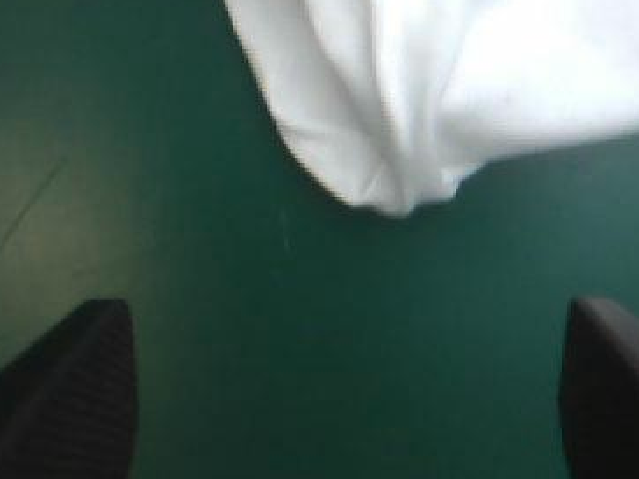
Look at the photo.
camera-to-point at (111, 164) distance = 8.6 inches
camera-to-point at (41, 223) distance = 8.7 inches
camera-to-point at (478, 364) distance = 8.8 inches
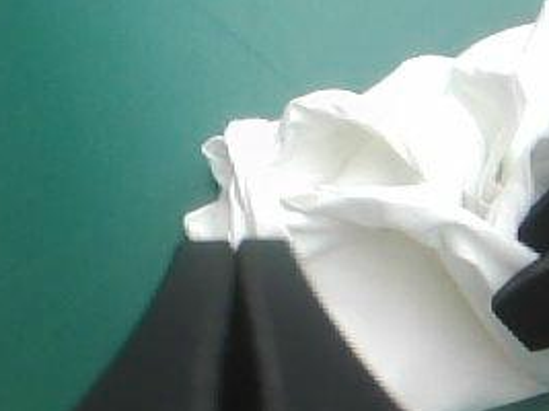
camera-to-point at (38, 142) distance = 18.5 inches
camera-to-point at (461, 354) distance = 16.6 inches
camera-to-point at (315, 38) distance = 18.8 inches
